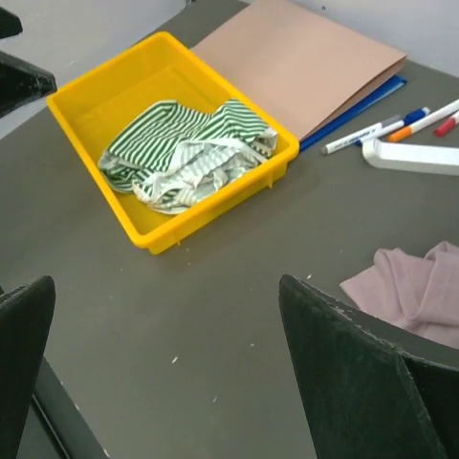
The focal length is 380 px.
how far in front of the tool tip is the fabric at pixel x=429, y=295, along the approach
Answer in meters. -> Around 0.109 m to go.
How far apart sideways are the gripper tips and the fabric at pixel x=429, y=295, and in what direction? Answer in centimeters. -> Approximately 25.8 cm right.
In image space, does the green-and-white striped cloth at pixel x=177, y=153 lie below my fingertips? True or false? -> False.
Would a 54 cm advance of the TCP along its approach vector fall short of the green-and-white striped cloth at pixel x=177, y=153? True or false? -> false
